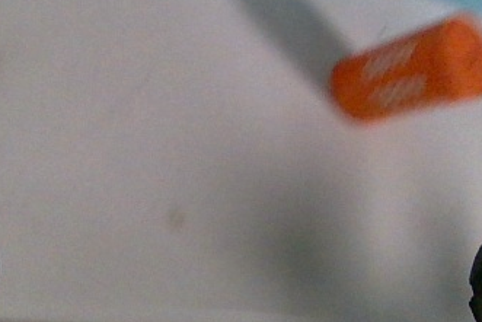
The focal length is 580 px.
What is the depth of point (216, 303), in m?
0.288
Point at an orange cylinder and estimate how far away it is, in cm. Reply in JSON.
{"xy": [414, 67], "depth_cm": 30.5}
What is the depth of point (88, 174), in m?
0.270
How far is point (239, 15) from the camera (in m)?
0.333
